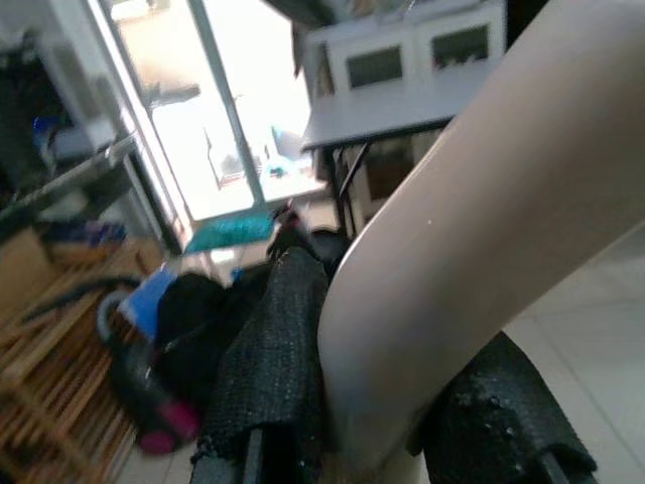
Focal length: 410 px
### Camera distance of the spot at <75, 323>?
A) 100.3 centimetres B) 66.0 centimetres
A)

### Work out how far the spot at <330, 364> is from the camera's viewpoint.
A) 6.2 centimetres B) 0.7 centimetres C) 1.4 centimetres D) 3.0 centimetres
A)

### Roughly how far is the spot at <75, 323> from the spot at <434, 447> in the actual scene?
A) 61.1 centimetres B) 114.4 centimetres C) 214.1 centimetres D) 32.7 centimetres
B)

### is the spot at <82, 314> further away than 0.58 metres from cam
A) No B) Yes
B)

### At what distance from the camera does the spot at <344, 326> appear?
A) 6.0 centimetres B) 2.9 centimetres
A)

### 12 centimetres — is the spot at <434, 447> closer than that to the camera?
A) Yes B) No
A)

